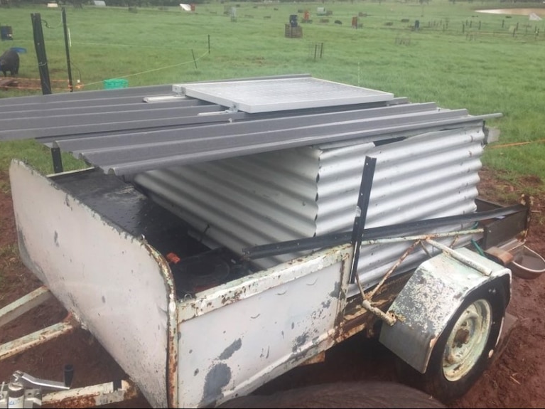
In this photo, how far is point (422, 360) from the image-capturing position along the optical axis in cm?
270

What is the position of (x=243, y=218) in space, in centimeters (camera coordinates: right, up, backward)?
(-18, -9, -314)

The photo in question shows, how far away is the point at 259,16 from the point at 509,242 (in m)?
44.5

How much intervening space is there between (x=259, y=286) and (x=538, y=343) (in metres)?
2.76

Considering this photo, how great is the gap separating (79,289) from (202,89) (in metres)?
1.63

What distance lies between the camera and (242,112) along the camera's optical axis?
120 inches

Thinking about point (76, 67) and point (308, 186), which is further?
point (76, 67)

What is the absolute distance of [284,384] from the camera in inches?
126

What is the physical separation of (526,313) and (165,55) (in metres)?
17.0

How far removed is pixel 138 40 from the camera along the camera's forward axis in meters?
23.7

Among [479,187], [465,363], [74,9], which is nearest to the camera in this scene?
[465,363]

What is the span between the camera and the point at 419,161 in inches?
127

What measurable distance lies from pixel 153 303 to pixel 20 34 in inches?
1010

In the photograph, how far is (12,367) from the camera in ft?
11.7

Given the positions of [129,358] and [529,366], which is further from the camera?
[529,366]

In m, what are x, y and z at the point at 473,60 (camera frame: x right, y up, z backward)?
(7.93, 5.69, -20.48)

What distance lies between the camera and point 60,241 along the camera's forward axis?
2.90 m

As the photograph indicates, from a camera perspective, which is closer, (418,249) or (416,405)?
(416,405)

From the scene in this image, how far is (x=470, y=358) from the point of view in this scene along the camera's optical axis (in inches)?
128

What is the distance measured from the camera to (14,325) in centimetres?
403

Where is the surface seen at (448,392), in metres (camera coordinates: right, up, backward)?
(1.04, -1.10, -3.06)

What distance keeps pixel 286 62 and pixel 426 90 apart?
6.36 m

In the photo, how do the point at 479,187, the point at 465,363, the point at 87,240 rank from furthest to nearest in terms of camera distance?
the point at 479,187
the point at 465,363
the point at 87,240
